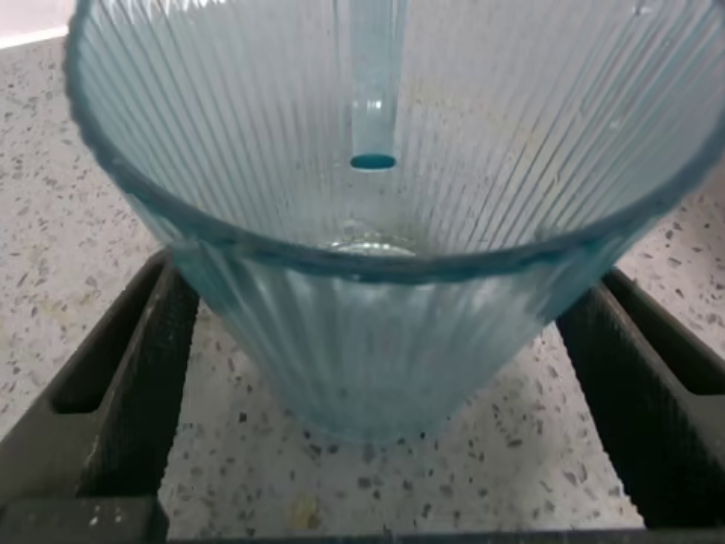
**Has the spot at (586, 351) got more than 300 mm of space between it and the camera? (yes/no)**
no

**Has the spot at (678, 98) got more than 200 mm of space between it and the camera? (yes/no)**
no

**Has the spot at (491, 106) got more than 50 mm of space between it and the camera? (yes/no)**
yes

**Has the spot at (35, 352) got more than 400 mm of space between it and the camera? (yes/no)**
no

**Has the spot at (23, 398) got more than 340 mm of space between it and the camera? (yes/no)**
no

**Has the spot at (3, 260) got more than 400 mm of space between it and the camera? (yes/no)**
no

